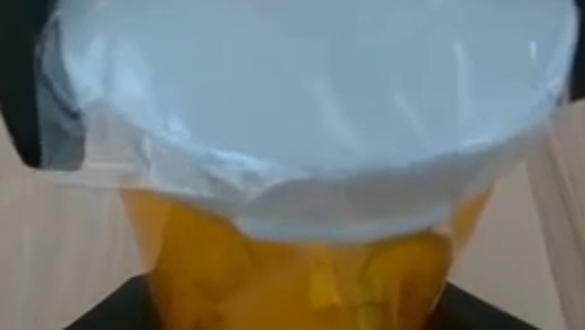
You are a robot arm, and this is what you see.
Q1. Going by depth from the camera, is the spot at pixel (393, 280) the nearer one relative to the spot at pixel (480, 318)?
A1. yes

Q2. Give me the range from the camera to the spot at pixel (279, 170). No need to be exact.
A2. approximately 2 in

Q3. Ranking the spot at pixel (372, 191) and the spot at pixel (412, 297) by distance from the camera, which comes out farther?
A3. the spot at pixel (412, 297)

